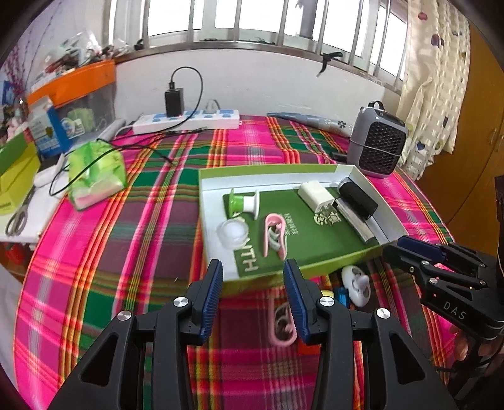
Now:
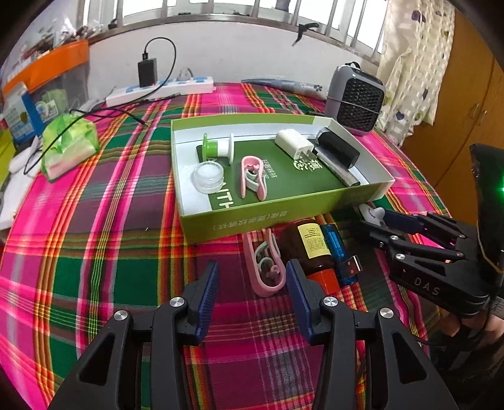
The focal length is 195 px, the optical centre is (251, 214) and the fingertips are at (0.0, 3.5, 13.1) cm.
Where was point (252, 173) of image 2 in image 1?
[275, 232]
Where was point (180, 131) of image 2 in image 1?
[208, 179]
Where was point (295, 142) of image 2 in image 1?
[317, 197]
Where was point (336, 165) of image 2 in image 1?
[354, 218]
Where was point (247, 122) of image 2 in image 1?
[272, 172]
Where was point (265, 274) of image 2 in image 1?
[280, 330]
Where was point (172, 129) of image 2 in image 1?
[200, 176]
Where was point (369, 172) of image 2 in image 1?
[385, 224]
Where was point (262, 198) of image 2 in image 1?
[282, 258]
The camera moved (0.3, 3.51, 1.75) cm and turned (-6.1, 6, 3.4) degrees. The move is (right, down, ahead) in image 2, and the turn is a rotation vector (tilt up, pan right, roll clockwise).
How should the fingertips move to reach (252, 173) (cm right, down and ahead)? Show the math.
In image 1: (275, 232)
Lens distortion: small
With the camera's turn undone = (275, 232) rotated by (6.1, -6, -3.4) degrees = (255, 210)
Parallax in y = 210 - 173 = 37 px
Pixels from centre = 210 - 214 = -4 px
Depth = (focal length * move down - pixels from centre * move ahead) / parallax = (195 * 3.51 - (-4) * 1.75) / 37 = (684.45 - (-7)) / 37 = 691.45 / 37 = 18.7 cm
Right of the camera = (x - centre x) * depth / focal length = (252 - 251) * 18.7 / 195 = 0.1 cm
Down from the camera = (y - centre y) * depth / focal length = (173 - 214) * 18.7 / 195 = -3.9 cm
From the fingertips = (right, down, depth) - fingertips = (0.1, -3.9, 18.7) - (0.0, 3.5, 13.1) = (0.1, -7.4, 5.6) cm
Between the fingers? no
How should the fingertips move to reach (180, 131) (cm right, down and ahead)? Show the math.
In image 1: (208, 179)
Lens distortion: too large to triangulate
Depth by eye ≈ 20.7 cm
Right of the camera ≈ -8.4 cm
Down from the camera ≈ -9.9 cm
From the fingertips = (right, down, depth) - fingertips = (-8.4, -9.9, 20.7) - (0.0, 3.5, 13.1) = (-8.4, -13.4, 7.6) cm
Between the fingers? no
